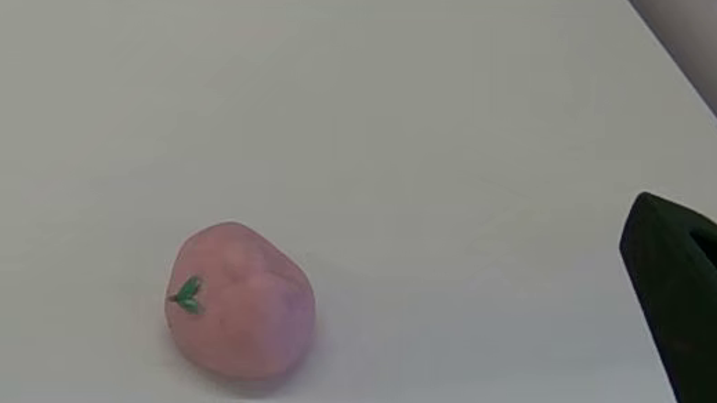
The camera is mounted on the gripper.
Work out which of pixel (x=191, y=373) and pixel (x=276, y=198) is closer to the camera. Pixel (x=191, y=373).
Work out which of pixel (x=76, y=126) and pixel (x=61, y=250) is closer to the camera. Pixel (x=61, y=250).
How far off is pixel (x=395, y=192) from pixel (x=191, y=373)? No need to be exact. About 15 cm.
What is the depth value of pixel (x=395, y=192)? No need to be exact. About 44 cm.
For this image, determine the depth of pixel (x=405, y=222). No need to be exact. About 42 cm.
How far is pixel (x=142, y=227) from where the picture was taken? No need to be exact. About 40 cm.
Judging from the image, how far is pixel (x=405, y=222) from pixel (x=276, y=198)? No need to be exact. About 6 cm.
